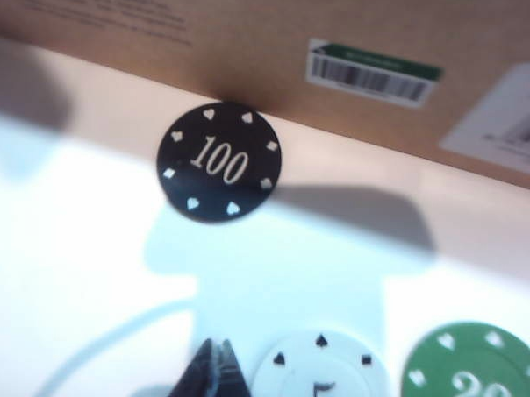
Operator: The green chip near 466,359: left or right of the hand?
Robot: My answer: right.
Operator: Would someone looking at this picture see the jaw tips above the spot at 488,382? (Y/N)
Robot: Y.
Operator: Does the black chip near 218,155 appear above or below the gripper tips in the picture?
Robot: In the picture, the black chip near 218,155 is above the gripper tips.
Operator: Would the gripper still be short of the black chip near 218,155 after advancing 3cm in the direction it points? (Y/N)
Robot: Y
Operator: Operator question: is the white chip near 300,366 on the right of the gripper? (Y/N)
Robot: Y
